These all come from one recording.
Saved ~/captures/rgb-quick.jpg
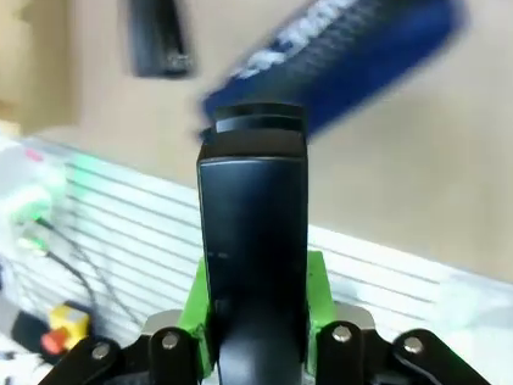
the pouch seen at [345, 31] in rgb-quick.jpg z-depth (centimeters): 23.7
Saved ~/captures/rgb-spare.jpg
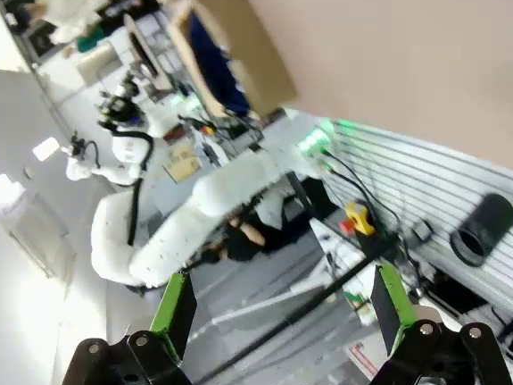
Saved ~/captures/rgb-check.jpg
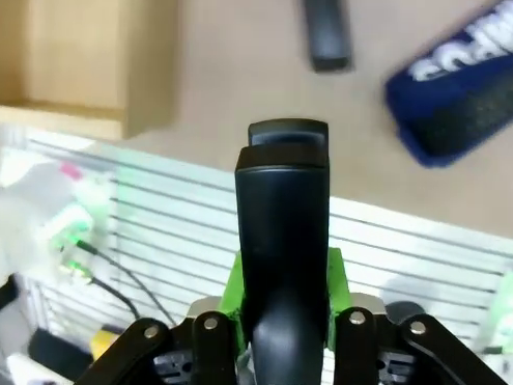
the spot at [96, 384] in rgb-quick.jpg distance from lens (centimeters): 9.2
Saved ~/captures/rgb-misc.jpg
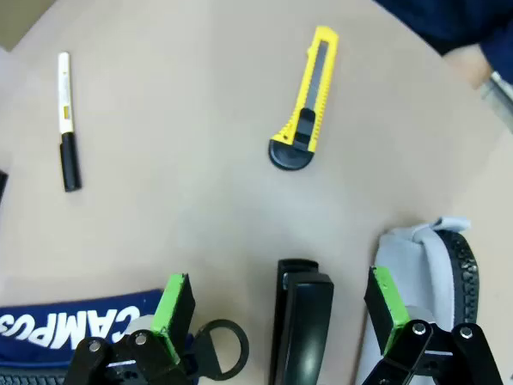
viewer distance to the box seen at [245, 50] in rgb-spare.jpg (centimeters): 49.2
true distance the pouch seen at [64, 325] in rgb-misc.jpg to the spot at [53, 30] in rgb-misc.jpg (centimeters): 28.4
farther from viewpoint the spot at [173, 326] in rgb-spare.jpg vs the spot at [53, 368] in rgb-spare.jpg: spot at [53, 368] in rgb-spare.jpg
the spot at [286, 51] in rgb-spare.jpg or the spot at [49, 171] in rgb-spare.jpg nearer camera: spot at [286, 51] in rgb-spare.jpg
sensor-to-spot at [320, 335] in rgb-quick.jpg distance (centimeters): 10.7
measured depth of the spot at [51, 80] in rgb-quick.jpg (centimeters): 39.4
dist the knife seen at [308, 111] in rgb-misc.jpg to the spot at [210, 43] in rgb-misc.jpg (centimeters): 10.9
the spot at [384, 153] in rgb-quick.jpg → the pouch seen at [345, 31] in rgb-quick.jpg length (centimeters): 13.5
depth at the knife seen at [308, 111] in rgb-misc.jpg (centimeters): 24.8
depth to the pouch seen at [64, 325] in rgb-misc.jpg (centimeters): 20.0
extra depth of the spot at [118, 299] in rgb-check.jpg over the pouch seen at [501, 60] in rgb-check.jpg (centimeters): 39.8
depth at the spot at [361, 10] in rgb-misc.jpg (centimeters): 28.2
